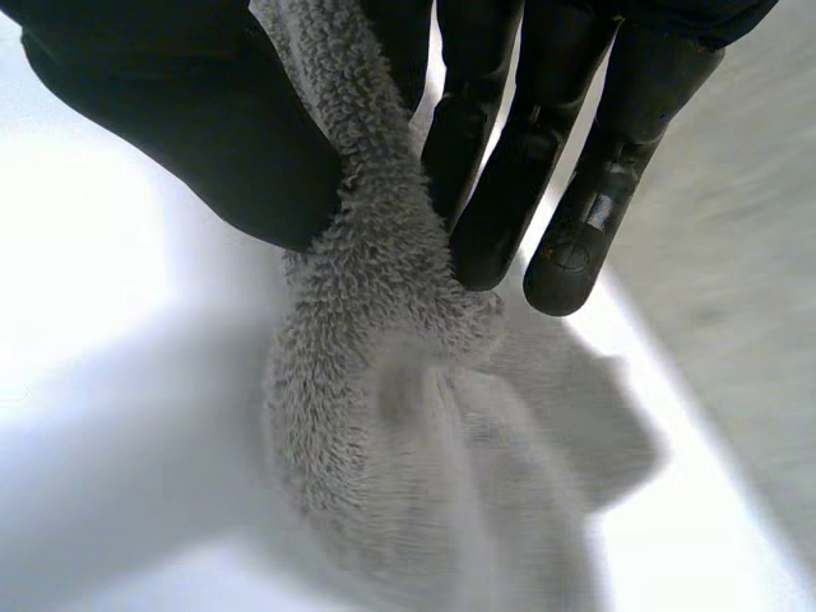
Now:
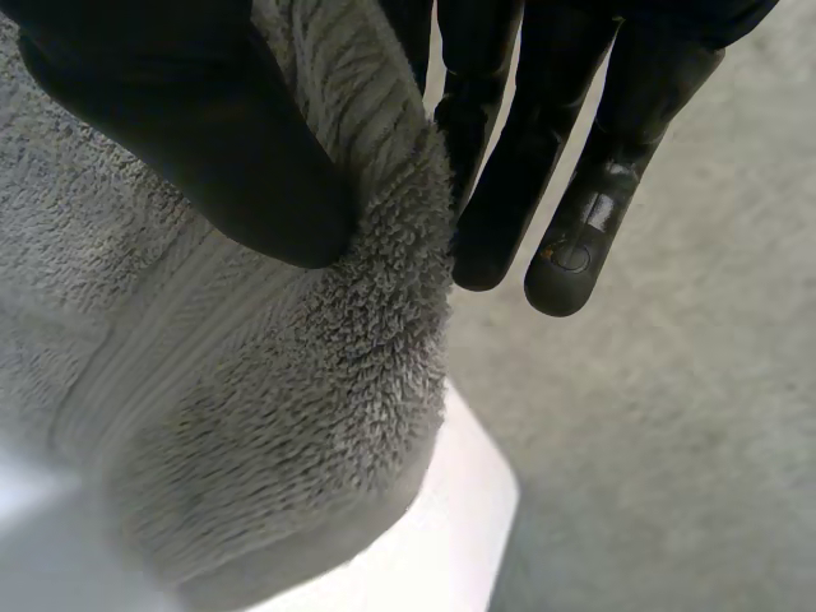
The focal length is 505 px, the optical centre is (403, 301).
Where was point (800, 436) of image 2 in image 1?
out of view
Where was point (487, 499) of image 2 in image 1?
out of view
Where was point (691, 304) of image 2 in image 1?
out of view
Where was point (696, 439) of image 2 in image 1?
out of view
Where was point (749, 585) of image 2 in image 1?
out of view
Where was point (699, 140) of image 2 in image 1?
out of view
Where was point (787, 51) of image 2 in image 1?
out of view
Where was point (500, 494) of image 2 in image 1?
out of view
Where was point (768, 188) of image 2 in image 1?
out of view
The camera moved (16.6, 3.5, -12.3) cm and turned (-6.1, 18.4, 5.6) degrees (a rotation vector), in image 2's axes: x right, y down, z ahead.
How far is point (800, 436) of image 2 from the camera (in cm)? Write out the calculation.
Same point in image 1: out of view, so can't triangulate
Estimated depth ≈ 64.1 cm
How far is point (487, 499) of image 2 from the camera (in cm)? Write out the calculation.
Same point in image 1: out of view, so can't triangulate
Estimated depth ≈ 71.7 cm
